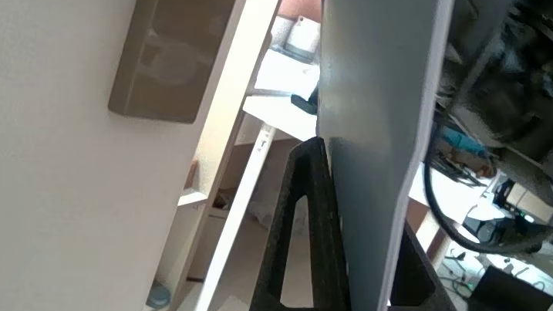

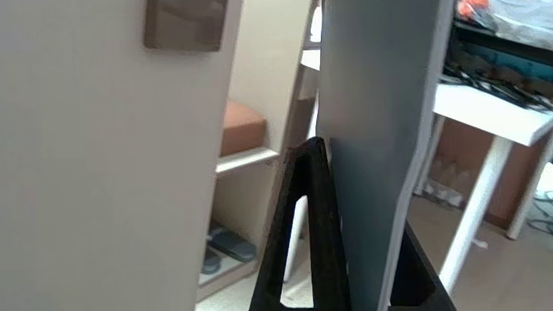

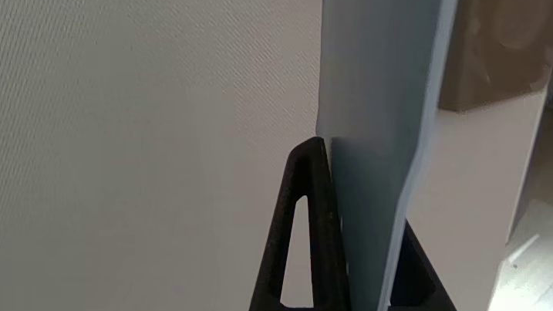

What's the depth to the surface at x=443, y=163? About 317 millimetres
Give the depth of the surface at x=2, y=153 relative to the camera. About 202 millimetres
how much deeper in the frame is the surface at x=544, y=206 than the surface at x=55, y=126 About 1241 millimetres
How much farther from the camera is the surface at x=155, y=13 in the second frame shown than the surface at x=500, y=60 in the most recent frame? 177 millimetres
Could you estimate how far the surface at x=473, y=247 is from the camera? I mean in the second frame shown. About 1904 millimetres
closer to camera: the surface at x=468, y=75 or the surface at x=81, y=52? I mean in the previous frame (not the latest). The surface at x=81, y=52
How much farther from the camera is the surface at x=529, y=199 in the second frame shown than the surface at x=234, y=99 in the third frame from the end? 766 millimetres
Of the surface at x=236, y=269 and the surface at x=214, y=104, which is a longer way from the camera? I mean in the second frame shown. The surface at x=236, y=269
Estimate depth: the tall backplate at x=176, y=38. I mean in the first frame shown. About 386 millimetres
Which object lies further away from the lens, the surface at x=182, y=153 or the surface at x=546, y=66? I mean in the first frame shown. The surface at x=182, y=153
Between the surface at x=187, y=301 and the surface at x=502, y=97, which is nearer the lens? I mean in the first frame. The surface at x=502, y=97
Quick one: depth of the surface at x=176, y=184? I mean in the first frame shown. About 484 millimetres
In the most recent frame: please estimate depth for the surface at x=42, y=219 About 223 millimetres
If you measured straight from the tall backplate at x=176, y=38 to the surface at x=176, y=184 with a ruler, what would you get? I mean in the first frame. About 154 millimetres
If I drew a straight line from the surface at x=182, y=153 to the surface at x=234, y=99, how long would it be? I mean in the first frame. About 741 millimetres
